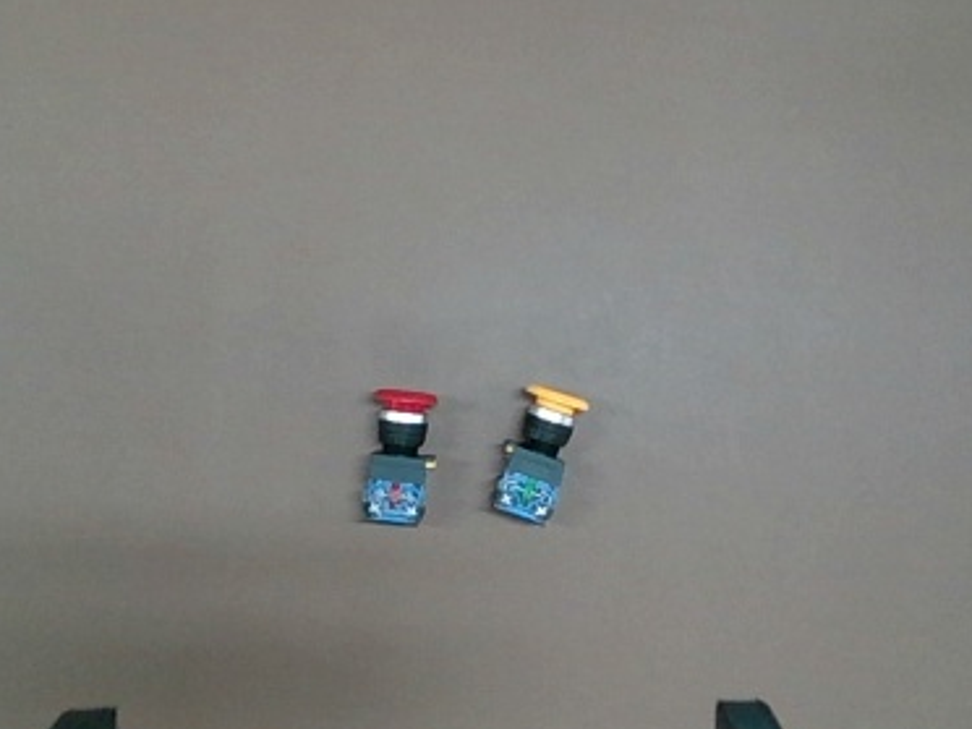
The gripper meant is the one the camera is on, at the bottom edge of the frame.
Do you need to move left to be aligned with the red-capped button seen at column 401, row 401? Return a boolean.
true
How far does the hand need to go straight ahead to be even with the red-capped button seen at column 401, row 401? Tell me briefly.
Looks like 43.1 cm.
